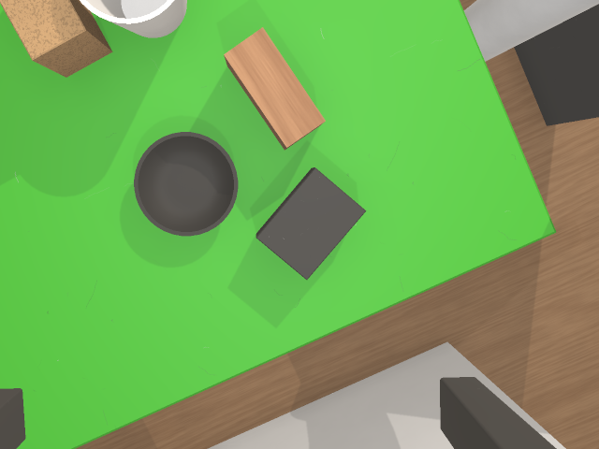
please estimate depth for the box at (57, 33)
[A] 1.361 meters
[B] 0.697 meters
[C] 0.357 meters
C
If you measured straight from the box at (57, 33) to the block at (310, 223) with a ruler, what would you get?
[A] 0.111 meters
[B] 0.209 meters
B
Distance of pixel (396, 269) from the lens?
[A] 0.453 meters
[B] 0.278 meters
A
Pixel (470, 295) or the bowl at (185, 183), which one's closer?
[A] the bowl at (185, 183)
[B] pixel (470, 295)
A
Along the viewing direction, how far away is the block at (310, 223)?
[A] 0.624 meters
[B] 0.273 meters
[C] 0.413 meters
C
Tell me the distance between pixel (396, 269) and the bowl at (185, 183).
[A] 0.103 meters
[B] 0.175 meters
B
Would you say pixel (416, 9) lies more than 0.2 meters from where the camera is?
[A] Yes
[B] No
A
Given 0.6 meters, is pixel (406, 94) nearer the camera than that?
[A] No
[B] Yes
B
